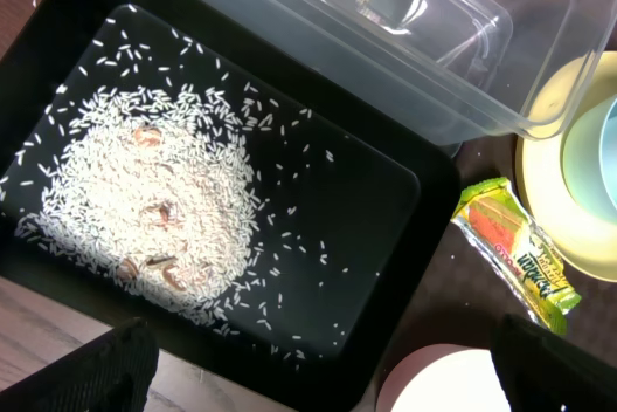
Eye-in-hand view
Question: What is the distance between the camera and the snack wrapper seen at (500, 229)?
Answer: The depth is 29 cm.

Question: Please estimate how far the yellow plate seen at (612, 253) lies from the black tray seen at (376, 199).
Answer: The distance is about 21 cm.

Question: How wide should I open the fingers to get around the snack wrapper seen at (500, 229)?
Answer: Just about 5 cm.

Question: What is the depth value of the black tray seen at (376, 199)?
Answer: It's about 28 cm away.

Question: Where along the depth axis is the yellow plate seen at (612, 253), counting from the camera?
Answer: Roughly 32 cm from the viewpoint.

